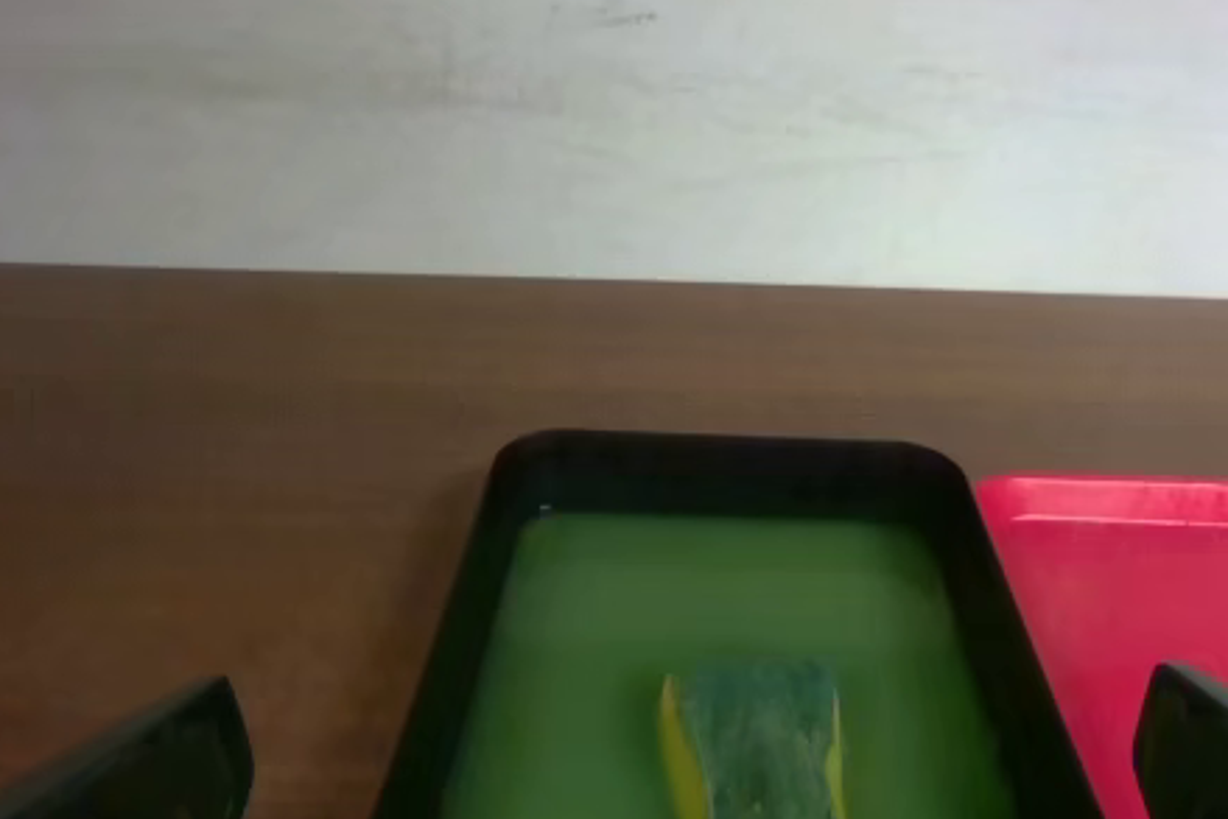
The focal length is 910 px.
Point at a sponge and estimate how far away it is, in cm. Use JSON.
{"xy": [756, 761], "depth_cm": 25.4}
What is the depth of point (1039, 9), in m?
0.546
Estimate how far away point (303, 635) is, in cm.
33.0
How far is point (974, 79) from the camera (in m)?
0.566
